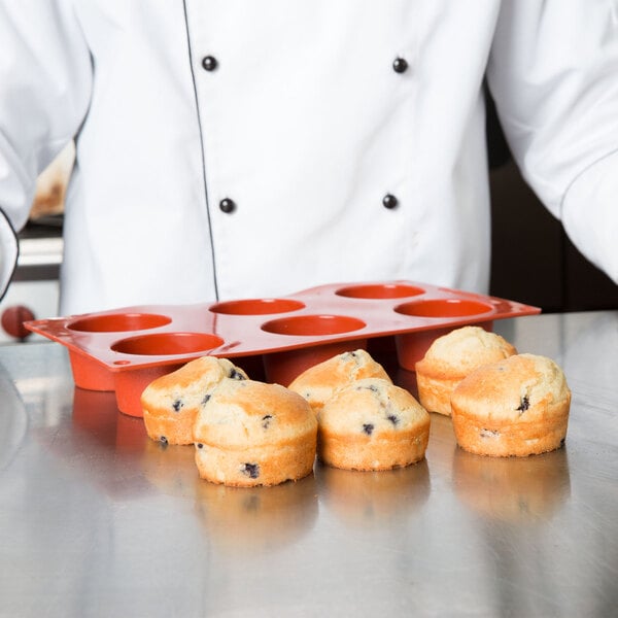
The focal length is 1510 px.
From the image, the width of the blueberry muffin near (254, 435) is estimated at 6.5 cm.
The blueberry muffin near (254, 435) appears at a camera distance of 81.2 cm.
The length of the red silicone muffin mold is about 33.6 cm.
